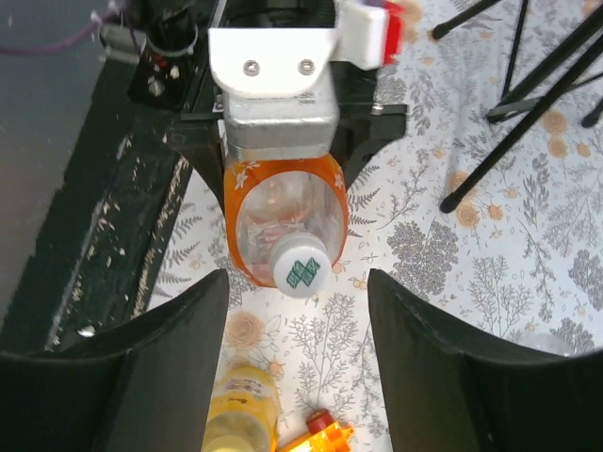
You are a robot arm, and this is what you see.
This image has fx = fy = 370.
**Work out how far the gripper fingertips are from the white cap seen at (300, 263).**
1.1 inches

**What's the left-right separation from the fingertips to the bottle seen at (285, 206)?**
Left 0.3 inches

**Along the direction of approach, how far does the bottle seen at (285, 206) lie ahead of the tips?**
2.6 inches

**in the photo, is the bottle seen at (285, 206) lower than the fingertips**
No

